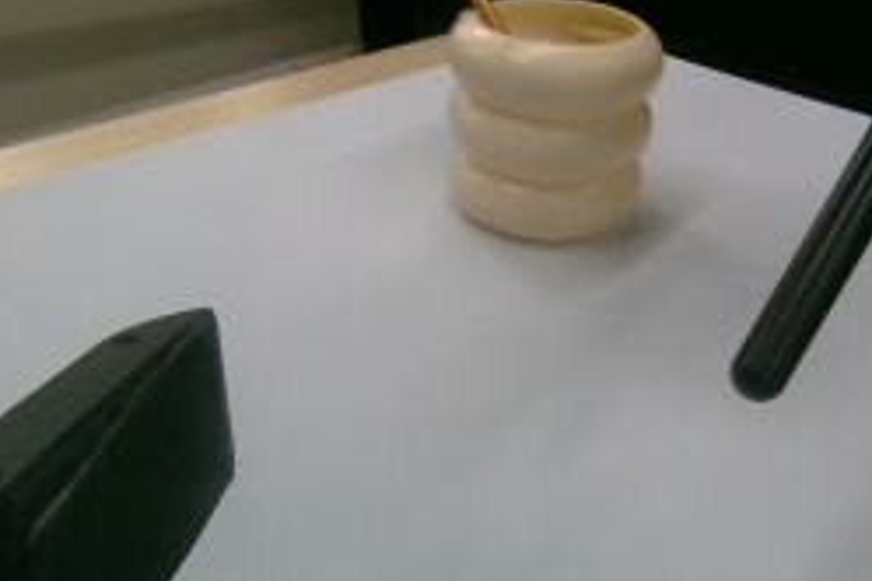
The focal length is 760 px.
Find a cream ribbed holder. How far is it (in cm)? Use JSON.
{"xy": [555, 78], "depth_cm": 32.8}
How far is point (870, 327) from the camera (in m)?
0.339
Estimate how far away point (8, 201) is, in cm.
38.7
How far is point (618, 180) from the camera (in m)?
0.375
